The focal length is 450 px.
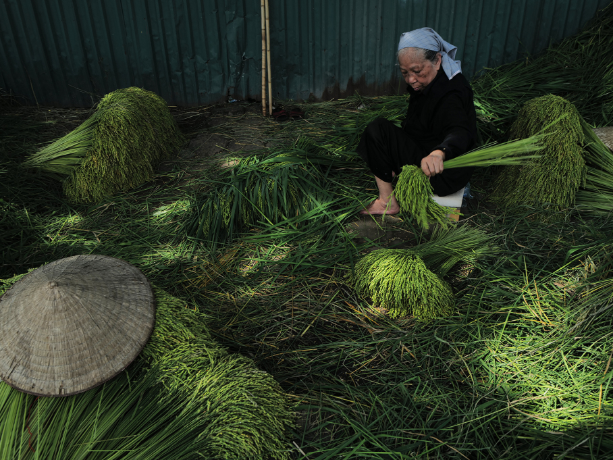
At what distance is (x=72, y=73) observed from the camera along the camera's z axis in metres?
4.08

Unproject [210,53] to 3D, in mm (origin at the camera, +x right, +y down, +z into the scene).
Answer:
(-836, -1547, 4004)

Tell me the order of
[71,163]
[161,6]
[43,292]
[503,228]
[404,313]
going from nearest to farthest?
[43,292] < [404,313] < [503,228] < [71,163] < [161,6]

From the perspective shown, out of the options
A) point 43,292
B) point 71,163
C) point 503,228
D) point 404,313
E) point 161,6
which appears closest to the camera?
point 43,292

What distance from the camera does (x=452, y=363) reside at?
1.84m

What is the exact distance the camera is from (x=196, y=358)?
1609 mm

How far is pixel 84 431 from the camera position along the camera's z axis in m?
1.47

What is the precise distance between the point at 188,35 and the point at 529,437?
3837 millimetres

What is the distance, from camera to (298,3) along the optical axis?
3814 mm

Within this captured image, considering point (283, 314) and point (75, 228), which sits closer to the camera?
point (283, 314)

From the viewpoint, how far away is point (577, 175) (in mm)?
2602

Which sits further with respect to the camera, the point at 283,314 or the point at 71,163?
the point at 71,163

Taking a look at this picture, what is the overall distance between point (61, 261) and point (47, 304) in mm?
268

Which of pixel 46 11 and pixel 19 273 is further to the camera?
pixel 46 11

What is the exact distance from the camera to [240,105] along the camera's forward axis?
13.5 feet

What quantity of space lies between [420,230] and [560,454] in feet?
4.57

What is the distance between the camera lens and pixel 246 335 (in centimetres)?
211

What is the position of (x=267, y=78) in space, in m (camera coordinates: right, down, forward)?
(-0.31, -1.24, 3.71)

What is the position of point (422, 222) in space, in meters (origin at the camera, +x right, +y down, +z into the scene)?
(0.59, -0.04, 2.29)

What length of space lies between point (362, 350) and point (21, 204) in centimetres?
238

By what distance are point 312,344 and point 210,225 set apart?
103 centimetres

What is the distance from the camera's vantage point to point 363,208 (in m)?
2.77

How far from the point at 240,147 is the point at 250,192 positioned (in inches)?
31.6
